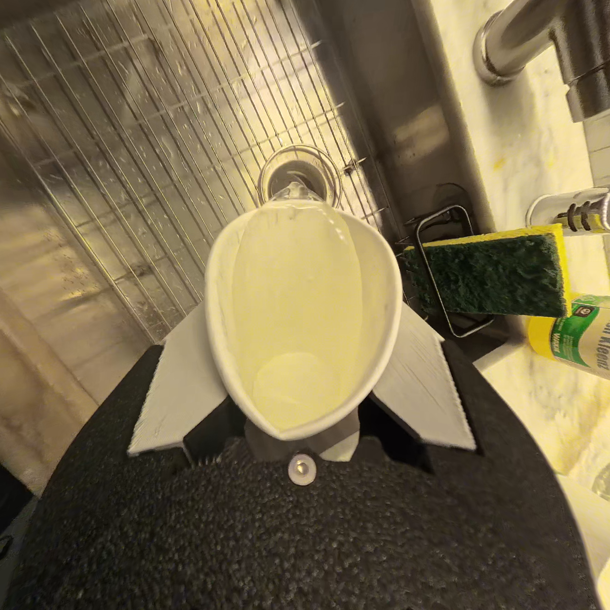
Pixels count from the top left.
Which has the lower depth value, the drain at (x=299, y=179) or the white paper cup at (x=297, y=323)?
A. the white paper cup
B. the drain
A

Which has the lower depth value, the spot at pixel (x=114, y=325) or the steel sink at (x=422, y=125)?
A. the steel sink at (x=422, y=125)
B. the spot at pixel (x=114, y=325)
A

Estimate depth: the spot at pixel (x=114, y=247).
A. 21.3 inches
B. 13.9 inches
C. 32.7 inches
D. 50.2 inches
B

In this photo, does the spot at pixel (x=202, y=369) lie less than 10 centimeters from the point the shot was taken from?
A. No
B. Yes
B

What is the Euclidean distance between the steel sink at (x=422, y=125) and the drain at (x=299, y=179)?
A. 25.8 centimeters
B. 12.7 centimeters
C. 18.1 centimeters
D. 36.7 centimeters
C

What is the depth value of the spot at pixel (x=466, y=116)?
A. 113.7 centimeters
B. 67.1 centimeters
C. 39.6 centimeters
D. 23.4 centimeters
D

